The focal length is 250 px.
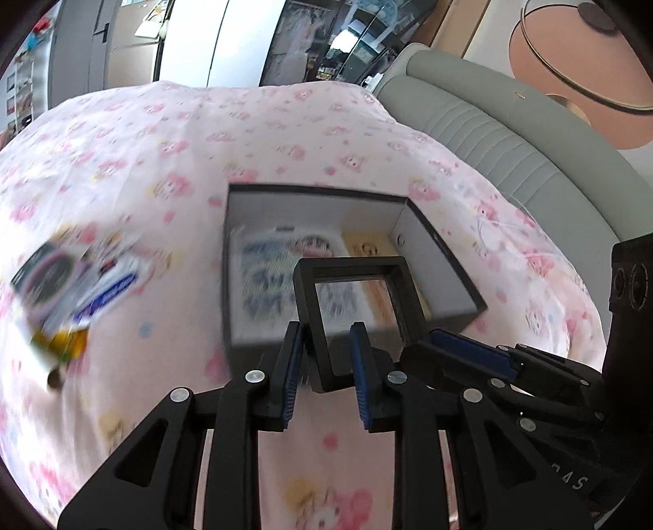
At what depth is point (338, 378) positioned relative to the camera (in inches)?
4.47

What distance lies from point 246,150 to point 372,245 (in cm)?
40.7

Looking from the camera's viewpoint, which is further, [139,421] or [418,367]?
[139,421]

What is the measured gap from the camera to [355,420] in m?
0.241

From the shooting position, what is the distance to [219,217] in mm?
389

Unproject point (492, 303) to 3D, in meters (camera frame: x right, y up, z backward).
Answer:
(0.288, -0.066, -0.360)

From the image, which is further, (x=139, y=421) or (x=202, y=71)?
(x=202, y=71)

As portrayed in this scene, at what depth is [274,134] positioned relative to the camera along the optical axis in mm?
672

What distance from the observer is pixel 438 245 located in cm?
35.1

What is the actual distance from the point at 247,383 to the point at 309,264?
0.074 m

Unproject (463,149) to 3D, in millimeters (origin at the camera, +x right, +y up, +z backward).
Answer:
(476, 401, -702)

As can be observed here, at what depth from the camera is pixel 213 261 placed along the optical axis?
12.98 inches

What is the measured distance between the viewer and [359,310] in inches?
12.05

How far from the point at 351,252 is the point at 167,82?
1061 millimetres

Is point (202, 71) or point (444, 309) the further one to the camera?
point (202, 71)

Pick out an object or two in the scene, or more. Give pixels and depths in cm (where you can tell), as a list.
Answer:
- grey padded headboard (510, 163): 56.7 cm
- open black box (445, 241)

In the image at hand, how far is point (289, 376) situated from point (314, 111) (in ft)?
3.304

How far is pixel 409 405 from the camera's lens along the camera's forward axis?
6.4cm
